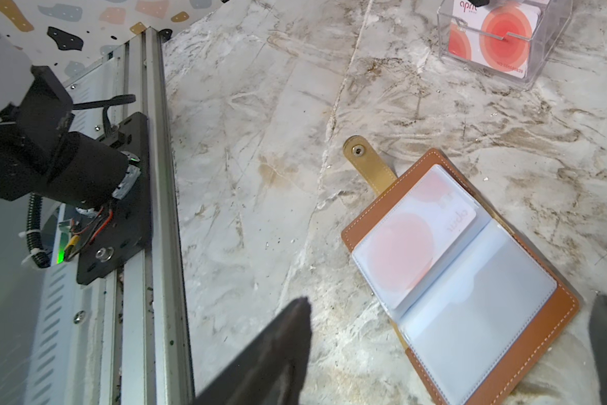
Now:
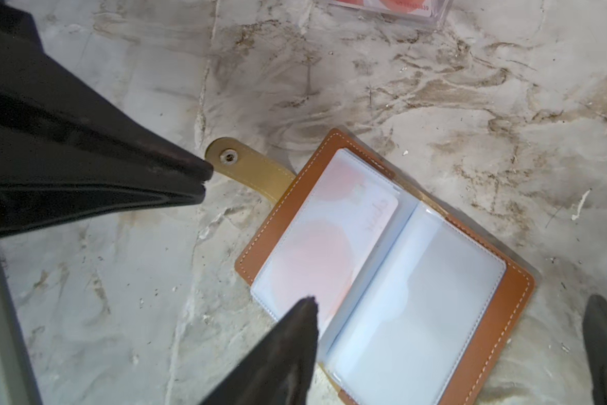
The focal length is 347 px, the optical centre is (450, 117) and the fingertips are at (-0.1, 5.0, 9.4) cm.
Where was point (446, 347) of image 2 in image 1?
[497, 337]
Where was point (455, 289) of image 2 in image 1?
[511, 294]
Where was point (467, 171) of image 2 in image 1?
[534, 205]
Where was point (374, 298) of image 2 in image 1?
[446, 283]
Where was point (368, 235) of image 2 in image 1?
[449, 234]
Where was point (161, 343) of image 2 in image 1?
[276, 279]
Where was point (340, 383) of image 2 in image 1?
[408, 343]
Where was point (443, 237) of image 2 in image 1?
[508, 250]
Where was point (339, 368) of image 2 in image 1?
[409, 331]
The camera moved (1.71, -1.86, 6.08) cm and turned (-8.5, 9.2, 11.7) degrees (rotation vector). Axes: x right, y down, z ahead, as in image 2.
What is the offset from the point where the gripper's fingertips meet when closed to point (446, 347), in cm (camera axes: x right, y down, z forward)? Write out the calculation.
Match in image 1: (497, 337)
Lens distortion: small
Corrected for the turn = (497, 337) rotated by (8.5, -9.2, -11.7) degrees = (475, 261)
Shift in y = 261 - 347 = -86 px
Pixels from centre = 261 - 117 = 144 px
Depth = (focal length · move down - pixels from centre · move ahead) / shift = (347 · (-1.86) - 144 · 6.08) / (-86) = (-645.42 - 875.52) / (-86) = -1520.94 / (-86) = 17.7 cm
Right of the camera ≈ -0.2 cm
Down from the camera ≈ 11.0 cm
From the fingertips = (right, down, depth) - fingertips = (-0.2, 11.0, 17.7) - (-0.1, 5.0, 9.4) = (-0.1, 6.0, 8.3) cm
Between the fingers? no
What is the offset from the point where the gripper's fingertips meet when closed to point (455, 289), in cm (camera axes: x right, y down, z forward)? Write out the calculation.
Match in image 1: (511, 294)
Lens distortion: small
Corrected for the turn = (511, 294) rotated by (8.5, -9.2, -11.7) degrees = (480, 222)
Shift in y = 222 - 289 = -67 px
Pixels from centre = 222 - 117 = 105 px
Depth = (focal length · move down - pixels from centre · move ahead) / shift = (347 · (-1.86) - 105 · 6.08) / (-67) = (-645.42 - 638.4) / (-67) = -1283.82 / (-67) = 19.2 cm
Right of the camera ≈ 0.3 cm
Down from the camera ≈ 8.9 cm
From the fingertips = (right, down, depth) - fingertips = (0.3, 8.9, 19.2) - (-0.1, 5.0, 9.4) = (0.4, 3.9, 9.8) cm
Between the fingers? no
